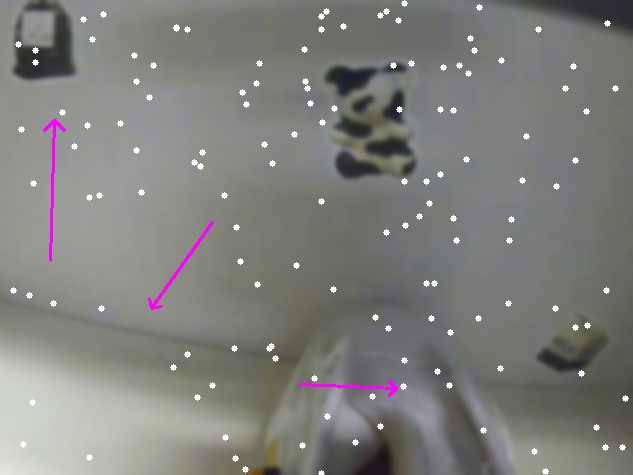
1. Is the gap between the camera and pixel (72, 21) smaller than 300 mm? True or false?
true
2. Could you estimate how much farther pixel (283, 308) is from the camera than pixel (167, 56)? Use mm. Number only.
59
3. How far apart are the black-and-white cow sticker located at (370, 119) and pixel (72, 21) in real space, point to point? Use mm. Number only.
128
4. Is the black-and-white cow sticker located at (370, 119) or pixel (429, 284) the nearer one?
black-and-white cow sticker located at (370, 119)
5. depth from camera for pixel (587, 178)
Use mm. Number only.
169
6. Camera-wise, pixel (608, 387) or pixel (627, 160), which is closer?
pixel (627, 160)
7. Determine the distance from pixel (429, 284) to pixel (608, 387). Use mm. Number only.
145
